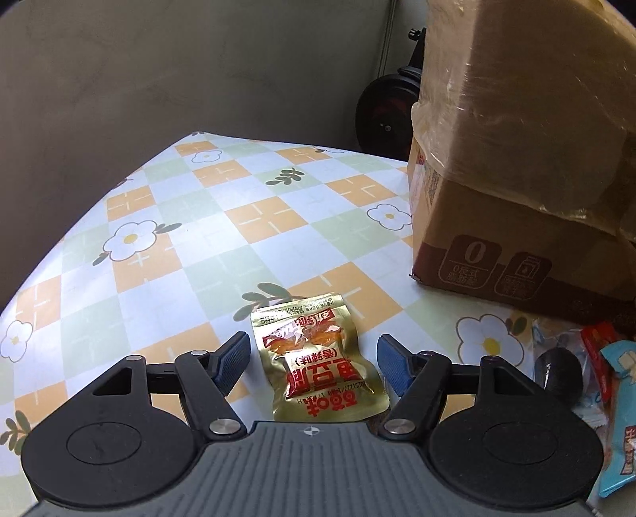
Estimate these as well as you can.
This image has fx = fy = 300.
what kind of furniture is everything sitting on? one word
table
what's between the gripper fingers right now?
a gold and red snack packet
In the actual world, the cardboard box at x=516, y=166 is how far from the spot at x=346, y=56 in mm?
around 1259 mm
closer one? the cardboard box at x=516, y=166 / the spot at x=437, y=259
the cardboard box at x=516, y=166
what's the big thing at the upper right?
a cardboard box with plastic wrap
